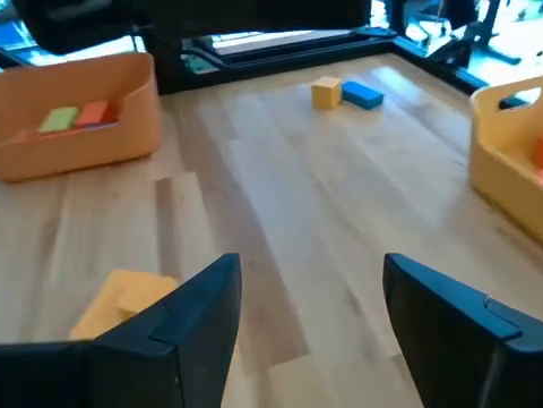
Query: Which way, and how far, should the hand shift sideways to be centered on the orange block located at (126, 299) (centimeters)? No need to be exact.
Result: 11 centimeters to the left, roughly.
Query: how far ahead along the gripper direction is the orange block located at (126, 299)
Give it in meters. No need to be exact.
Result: 0.10 meters.
